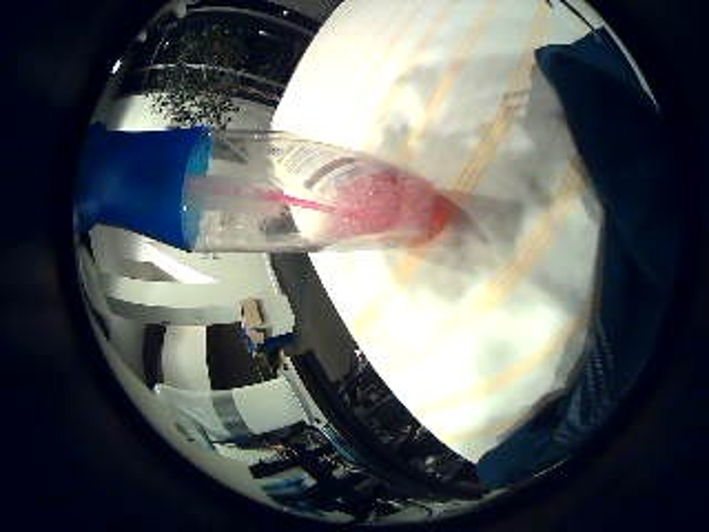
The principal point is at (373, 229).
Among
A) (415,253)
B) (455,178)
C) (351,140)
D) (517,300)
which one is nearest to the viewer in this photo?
(517,300)

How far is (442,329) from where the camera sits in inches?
4.72

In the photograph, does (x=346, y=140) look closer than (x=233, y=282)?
Yes

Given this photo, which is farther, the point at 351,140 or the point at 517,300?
the point at 351,140

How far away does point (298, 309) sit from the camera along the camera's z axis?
2.026 meters

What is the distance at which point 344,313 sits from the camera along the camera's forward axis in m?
0.212

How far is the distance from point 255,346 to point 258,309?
583mm

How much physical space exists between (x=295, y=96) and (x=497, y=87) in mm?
748

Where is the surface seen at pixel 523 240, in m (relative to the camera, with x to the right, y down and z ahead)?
(0.095, 0.013, 0.087)

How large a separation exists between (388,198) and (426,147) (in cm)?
9.8

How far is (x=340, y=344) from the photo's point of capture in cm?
134.5

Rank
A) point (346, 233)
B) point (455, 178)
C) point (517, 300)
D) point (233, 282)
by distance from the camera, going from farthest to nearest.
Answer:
point (233, 282), point (455, 178), point (517, 300), point (346, 233)

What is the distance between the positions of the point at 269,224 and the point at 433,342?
15.5 centimetres

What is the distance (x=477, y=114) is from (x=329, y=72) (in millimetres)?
462

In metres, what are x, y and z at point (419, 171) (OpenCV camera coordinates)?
(0.037, -0.045, 0.148)

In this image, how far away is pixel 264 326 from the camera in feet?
5.602

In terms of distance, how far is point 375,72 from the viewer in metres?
0.207

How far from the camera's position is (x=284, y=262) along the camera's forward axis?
237.6 centimetres

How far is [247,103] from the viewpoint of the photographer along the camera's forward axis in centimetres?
167.7

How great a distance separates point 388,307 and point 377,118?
0.727 ft

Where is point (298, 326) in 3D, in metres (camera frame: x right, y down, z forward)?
(-1.214, 1.574, 2.037)

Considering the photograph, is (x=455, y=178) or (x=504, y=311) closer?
(x=504, y=311)

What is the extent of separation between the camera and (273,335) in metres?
1.835
